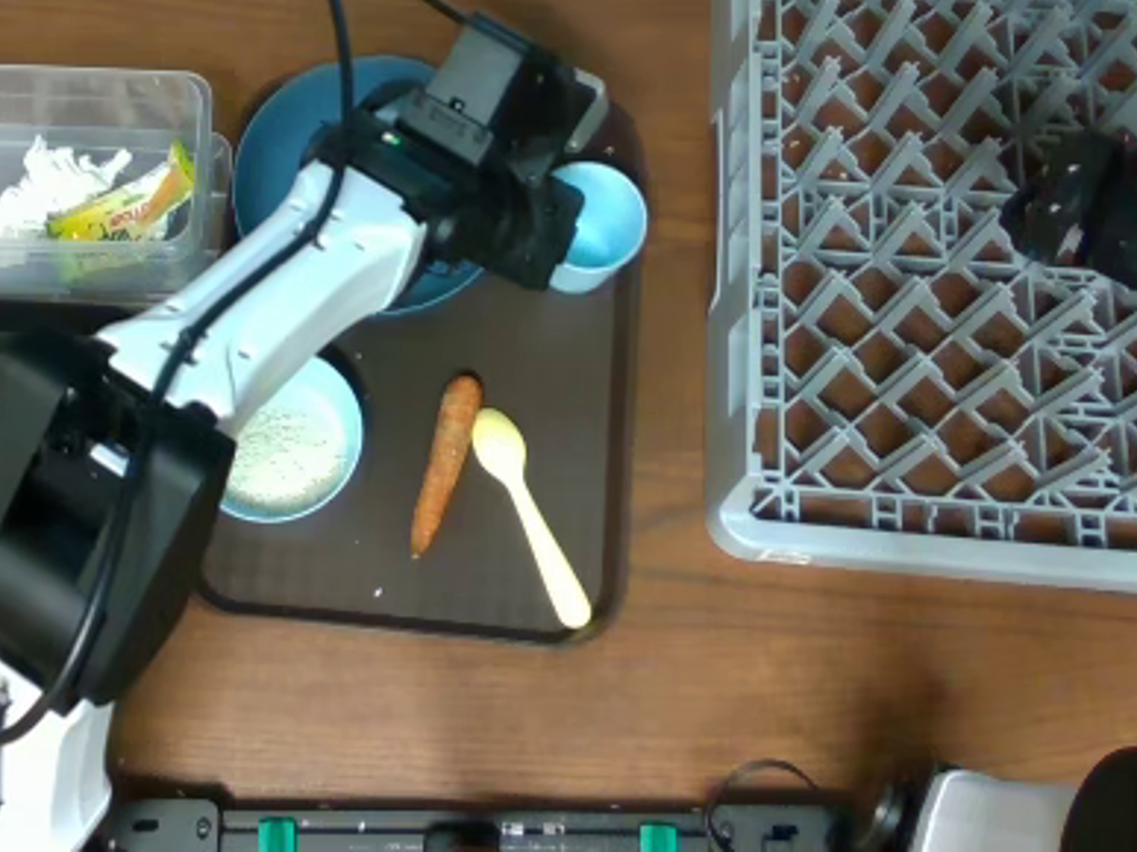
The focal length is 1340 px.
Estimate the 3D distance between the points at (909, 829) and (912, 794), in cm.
2.2
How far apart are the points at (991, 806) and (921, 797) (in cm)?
7.4
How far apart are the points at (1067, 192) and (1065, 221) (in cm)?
1.5
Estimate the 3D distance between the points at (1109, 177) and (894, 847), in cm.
36.0
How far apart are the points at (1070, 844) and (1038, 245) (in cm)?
29.8
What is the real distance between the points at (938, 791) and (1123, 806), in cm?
22.5
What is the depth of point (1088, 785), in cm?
49.1
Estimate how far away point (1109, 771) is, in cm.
47.9
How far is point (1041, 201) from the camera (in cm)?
66.0
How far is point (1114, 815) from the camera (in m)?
0.463
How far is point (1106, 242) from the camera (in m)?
0.637
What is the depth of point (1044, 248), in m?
0.663
